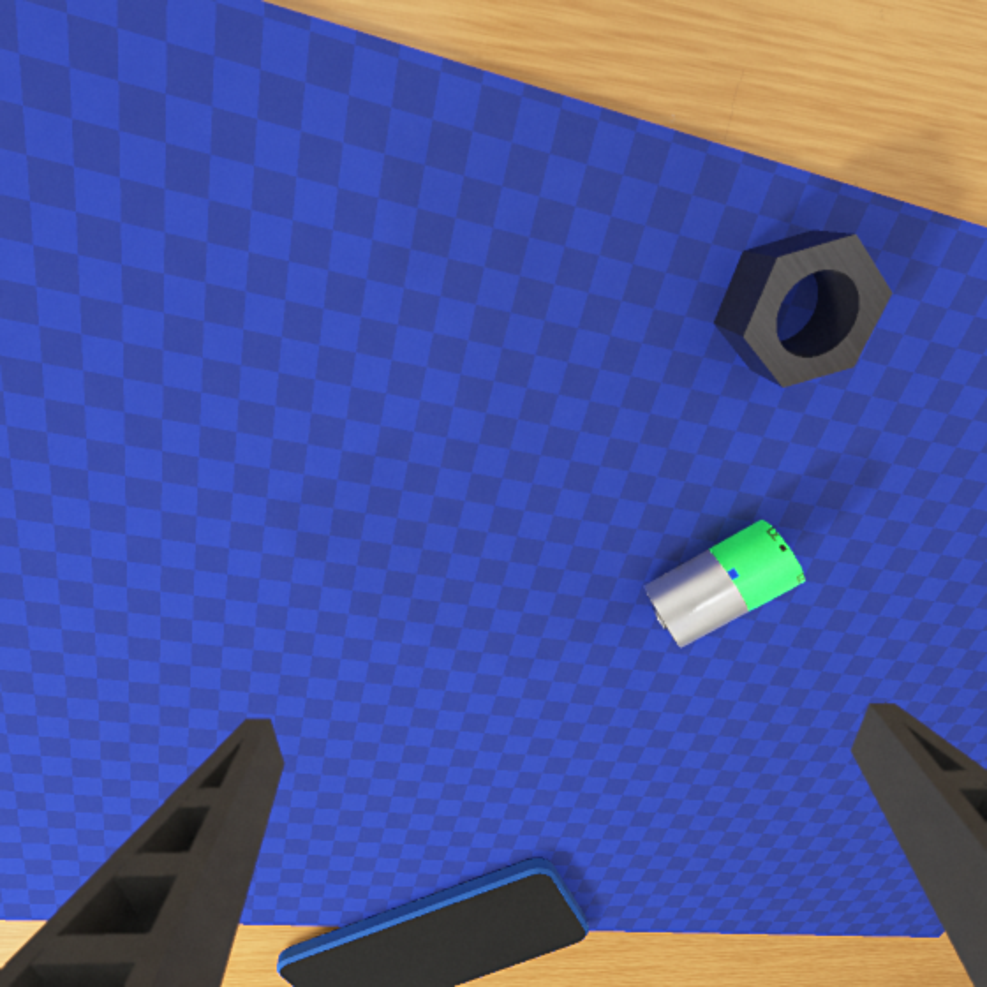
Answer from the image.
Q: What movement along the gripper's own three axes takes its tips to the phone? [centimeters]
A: Your fingertips get to the phone if you move the hand 3.6 centimetres to the left, 27.2 centimetres down and 9.3 centimetres forward.
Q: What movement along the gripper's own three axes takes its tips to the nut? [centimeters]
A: Your fingertips get to the nut if you move the hand 9.3 centimetres to the right, 3.6 centimetres up and 12.3 centimetres forward.
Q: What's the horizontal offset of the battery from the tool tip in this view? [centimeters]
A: Relative to the jaws, the side-to-side position of the battery is 6.9 centimetres to the right.
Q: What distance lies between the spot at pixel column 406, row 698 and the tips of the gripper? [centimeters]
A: The distance separating the spot at pixel column 406, row 698 from the fingertips is 16.6 centimetres.
